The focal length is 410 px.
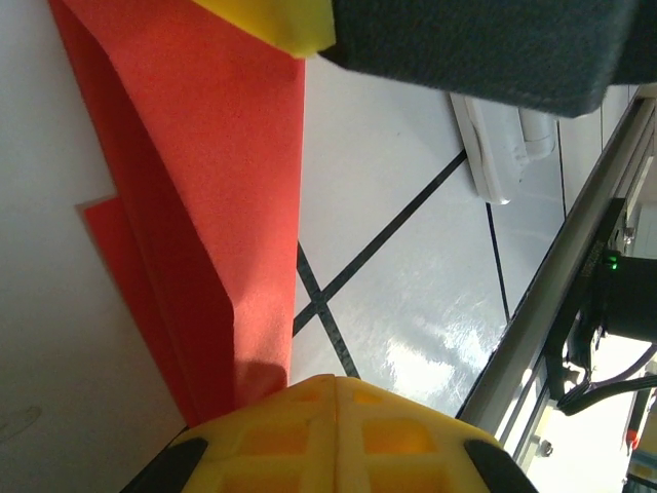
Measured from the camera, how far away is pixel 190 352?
78 mm

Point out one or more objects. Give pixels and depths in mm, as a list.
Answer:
- folded paper (216,205): 73 mm

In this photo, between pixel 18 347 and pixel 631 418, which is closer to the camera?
pixel 18 347

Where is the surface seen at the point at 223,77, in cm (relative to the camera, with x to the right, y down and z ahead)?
(-1.9, -3.1, 7.4)

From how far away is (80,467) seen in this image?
0.229 feet

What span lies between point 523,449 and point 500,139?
20.5 cm

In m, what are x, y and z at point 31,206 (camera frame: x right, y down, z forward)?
(-0.045, -0.006, 0.061)

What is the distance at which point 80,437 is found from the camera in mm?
69

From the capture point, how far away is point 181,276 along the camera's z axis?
7.4cm

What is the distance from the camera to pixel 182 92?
6.9 centimetres

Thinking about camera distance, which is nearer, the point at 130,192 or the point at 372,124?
the point at 130,192

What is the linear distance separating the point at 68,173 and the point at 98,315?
2.4cm

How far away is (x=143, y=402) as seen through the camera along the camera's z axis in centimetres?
7.6

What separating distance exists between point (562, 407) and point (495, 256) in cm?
14.5

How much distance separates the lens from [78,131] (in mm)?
64

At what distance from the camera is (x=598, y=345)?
31.0 cm

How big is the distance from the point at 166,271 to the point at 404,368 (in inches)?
3.77

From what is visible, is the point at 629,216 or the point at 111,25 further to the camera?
the point at 629,216
